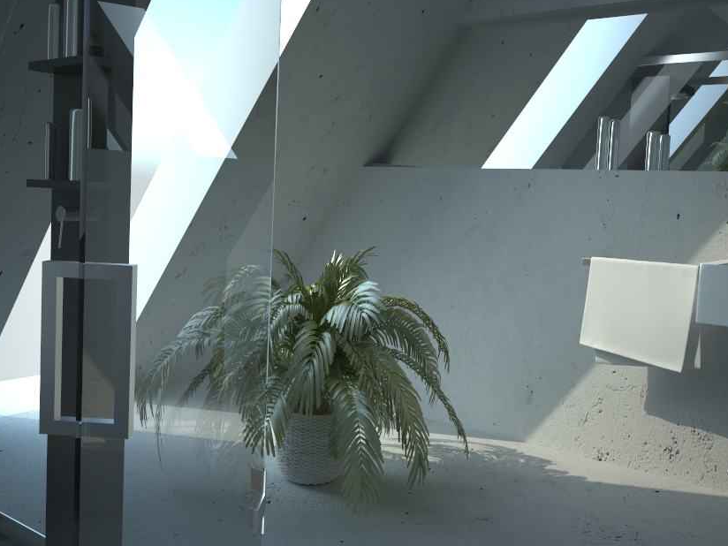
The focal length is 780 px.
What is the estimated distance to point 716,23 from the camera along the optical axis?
3083 millimetres

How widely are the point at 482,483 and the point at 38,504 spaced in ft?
5.19

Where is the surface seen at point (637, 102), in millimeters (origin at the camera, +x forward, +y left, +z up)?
(3286, -1151, 720)

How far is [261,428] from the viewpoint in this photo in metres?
1.63

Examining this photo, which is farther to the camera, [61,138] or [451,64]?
[451,64]

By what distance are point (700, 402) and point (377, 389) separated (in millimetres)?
1375

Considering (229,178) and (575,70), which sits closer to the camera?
(229,178)

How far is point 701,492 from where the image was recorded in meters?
3.03

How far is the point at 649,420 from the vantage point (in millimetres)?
3209

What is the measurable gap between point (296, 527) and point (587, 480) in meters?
1.23

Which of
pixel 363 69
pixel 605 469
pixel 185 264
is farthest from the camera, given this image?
pixel 363 69

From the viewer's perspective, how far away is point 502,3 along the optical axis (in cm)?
351

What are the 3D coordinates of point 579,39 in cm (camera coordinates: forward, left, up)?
(342, -95, 103)

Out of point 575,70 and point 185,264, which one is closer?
point 185,264

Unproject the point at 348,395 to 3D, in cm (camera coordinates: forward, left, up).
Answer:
(252, 5, -39)

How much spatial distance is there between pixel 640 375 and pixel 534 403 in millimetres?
504

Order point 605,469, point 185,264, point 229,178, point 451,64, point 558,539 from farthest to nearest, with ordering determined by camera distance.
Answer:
point 451,64, point 605,469, point 558,539, point 229,178, point 185,264

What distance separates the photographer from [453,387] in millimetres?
3767

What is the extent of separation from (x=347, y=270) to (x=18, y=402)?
1.16 meters

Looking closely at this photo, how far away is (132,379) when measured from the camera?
0.68m

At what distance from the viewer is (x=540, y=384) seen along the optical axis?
11.5 feet

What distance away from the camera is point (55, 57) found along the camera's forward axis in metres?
1.93

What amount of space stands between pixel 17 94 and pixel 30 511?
1.21m
